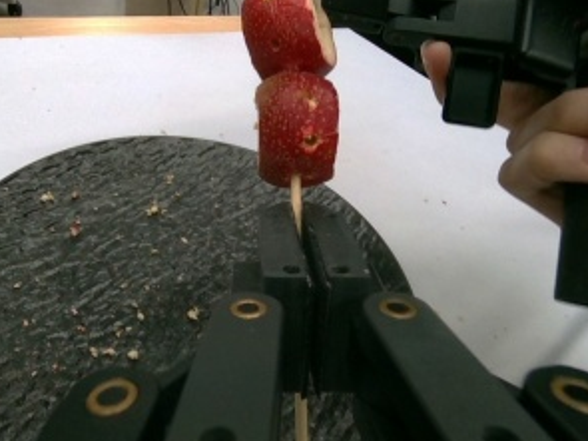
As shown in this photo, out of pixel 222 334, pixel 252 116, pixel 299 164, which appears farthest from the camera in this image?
pixel 252 116

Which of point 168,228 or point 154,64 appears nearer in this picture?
point 168,228

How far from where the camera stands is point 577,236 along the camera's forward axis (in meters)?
0.130

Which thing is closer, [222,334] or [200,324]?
[222,334]

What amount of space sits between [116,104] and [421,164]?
24.2 centimetres

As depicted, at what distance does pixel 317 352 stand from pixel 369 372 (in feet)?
0.041

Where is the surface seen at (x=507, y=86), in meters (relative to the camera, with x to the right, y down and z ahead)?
(0.080, -0.051, 0.171)

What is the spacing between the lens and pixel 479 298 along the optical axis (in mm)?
262

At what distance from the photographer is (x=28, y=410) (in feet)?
0.443

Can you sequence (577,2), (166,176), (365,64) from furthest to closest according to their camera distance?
(365,64)
(166,176)
(577,2)

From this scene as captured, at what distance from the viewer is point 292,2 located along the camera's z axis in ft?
0.321

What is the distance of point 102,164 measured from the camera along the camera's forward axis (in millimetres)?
227

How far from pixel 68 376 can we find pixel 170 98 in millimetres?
238

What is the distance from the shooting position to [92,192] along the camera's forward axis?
8.46 inches

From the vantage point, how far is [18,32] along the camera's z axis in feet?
1.158

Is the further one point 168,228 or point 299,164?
point 168,228

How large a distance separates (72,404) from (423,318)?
0.172 feet

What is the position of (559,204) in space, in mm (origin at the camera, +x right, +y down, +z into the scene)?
(82, -5, 143)

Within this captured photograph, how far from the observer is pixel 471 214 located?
32.5 cm

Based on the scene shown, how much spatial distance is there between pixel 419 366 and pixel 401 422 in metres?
0.010

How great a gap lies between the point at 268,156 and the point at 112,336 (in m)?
0.111

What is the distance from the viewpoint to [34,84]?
0.965 ft

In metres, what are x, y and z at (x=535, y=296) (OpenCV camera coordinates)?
(0.146, 0.046, 0.277)
